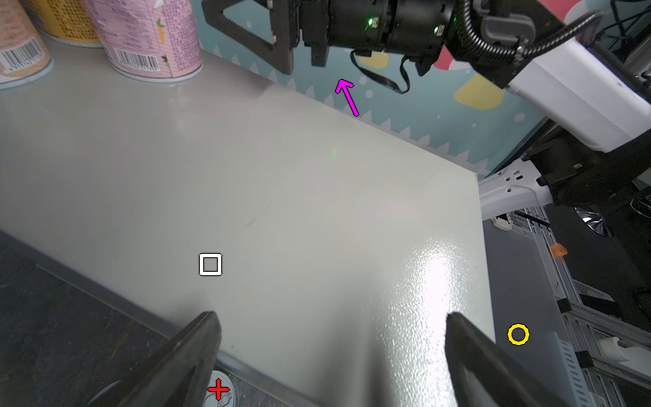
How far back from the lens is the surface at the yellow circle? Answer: 51.8 cm
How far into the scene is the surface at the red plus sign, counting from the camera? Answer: 30.5 cm
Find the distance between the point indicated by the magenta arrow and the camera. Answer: 62.4 cm
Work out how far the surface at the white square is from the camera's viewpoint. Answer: 11.9 cm
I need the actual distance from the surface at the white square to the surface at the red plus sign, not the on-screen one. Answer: 29.3 cm
